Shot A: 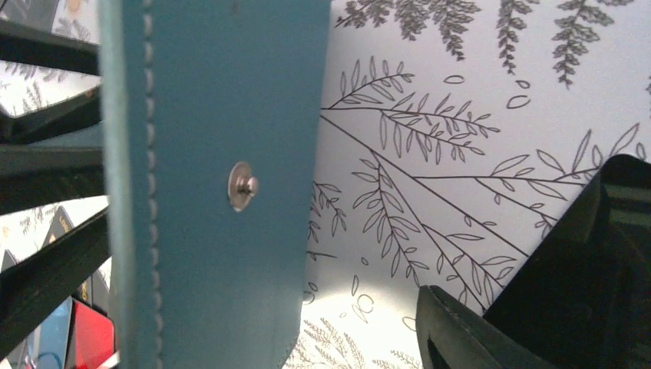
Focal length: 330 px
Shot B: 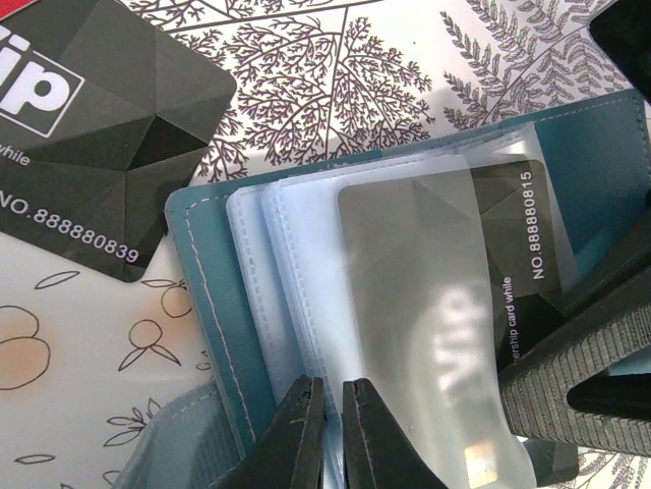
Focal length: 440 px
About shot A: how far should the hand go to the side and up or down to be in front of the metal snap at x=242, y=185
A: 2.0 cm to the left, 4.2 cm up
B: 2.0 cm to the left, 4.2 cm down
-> A
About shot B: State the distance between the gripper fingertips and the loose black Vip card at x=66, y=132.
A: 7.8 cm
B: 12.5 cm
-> A
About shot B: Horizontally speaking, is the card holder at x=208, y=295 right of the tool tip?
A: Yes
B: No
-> B
